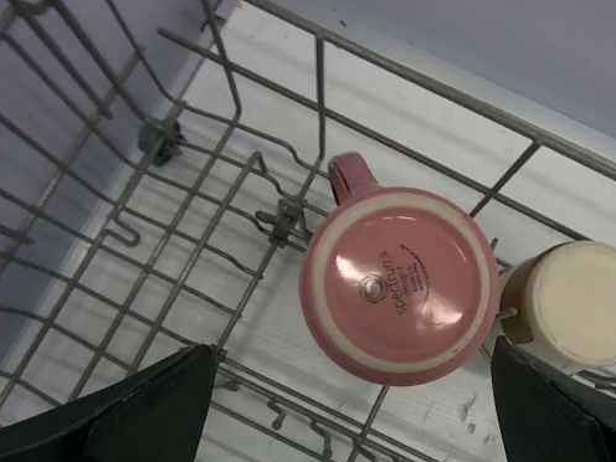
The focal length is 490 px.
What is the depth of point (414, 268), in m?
0.21
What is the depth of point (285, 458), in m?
0.33
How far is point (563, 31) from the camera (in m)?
0.34
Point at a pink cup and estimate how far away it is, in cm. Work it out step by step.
Position in the image: (400, 272)
Edges: (310, 241), (487, 331)
Span in the image = √((487 - 310)² + (331 - 241)²) = 199 px
True span ≈ 8.4 cm
Depth = focal length · true span / span in the image = 490 · 8.4 / 199 = 20.7 cm
